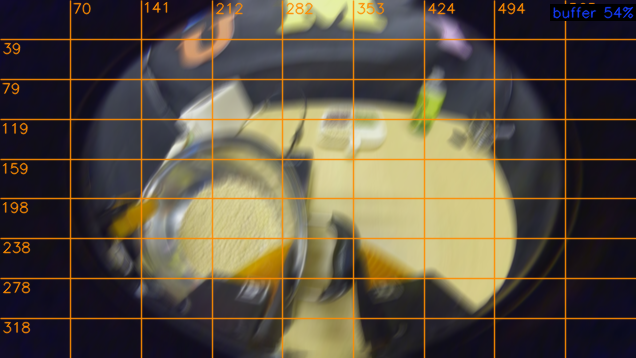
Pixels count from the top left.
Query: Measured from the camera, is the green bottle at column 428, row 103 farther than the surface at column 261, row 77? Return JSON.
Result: {"answer": false}
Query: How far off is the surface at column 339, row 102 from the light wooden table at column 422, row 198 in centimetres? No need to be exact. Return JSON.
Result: {"answer_cm": 48}
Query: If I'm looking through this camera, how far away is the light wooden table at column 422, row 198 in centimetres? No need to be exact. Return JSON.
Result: {"answer_cm": 26}
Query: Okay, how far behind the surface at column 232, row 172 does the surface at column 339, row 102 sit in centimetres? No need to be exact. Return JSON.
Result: {"answer_cm": 31}
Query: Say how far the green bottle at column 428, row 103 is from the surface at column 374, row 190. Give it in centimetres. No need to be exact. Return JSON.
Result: {"answer_cm": 27}
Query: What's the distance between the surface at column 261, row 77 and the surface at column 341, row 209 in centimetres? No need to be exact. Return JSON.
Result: {"answer_cm": 57}
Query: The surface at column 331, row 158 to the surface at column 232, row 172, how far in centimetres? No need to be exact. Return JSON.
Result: {"answer_cm": 20}
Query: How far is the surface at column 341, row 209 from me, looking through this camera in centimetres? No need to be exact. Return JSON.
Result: {"answer_cm": 26}
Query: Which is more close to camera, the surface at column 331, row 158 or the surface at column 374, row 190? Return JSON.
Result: {"answer": "surface at column 374, row 190"}
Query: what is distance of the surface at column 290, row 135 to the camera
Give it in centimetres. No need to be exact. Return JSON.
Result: {"answer_cm": 38}
